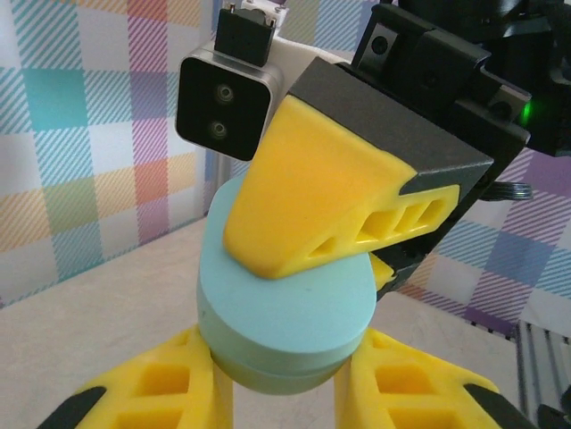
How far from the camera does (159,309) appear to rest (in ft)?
1.877

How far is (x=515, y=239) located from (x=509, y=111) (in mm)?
645

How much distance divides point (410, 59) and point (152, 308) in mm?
562

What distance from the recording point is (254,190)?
0.073 meters

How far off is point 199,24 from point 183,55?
0.079 meters

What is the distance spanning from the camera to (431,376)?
6.3cm

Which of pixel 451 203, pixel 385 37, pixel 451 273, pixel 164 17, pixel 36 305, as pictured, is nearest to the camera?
pixel 451 203

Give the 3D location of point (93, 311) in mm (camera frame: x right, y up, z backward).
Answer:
(-295, -151, -548)

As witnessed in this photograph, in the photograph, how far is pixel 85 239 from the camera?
64.3 centimetres

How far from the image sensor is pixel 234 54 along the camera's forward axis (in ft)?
0.486

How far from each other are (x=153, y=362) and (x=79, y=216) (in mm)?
647

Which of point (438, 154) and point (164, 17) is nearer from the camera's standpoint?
point (438, 154)

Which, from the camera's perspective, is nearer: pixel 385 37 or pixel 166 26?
pixel 385 37

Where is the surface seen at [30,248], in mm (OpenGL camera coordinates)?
(-404, -52, -561)

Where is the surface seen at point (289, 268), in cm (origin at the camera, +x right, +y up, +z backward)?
(0.2, -1.1, -7.2)

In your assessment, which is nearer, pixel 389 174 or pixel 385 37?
pixel 389 174

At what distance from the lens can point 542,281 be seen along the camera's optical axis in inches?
24.98

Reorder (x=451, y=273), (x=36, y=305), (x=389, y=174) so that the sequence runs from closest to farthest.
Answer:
(x=389, y=174), (x=36, y=305), (x=451, y=273)

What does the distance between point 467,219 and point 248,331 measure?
2.312 ft

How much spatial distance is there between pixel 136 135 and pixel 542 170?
2.403 feet

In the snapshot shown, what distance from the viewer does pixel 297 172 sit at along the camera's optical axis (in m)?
0.071

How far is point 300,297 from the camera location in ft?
0.231

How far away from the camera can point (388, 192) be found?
0.069 m
